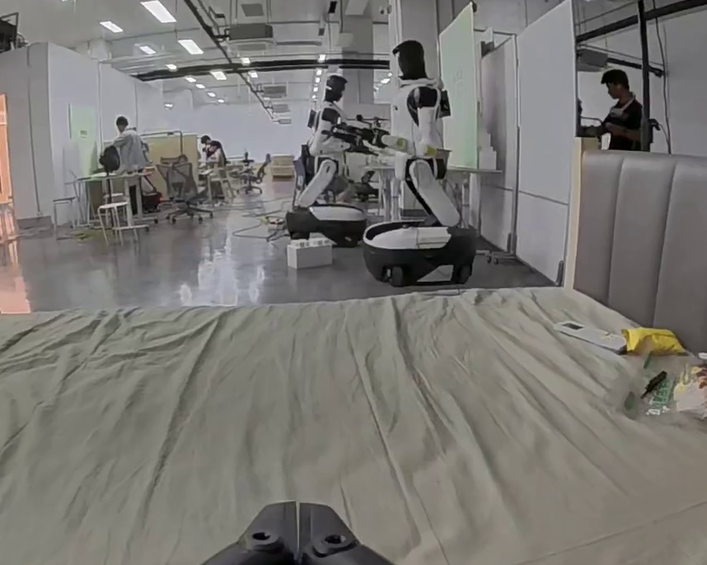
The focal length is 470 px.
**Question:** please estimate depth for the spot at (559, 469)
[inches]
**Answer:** 18 in

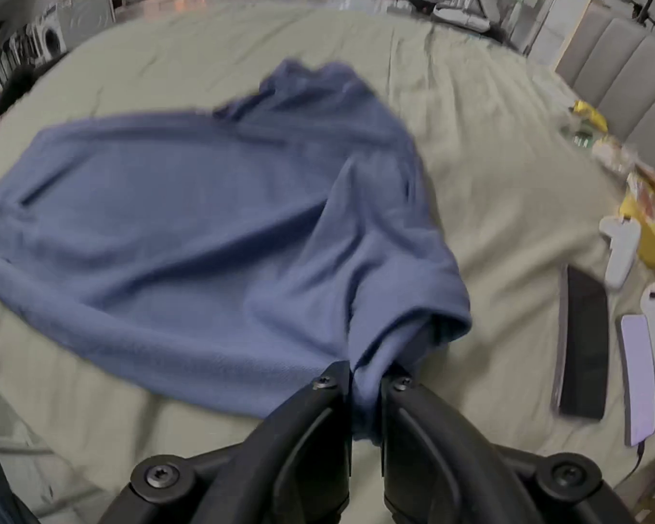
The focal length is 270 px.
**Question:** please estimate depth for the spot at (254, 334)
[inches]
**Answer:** 7 in

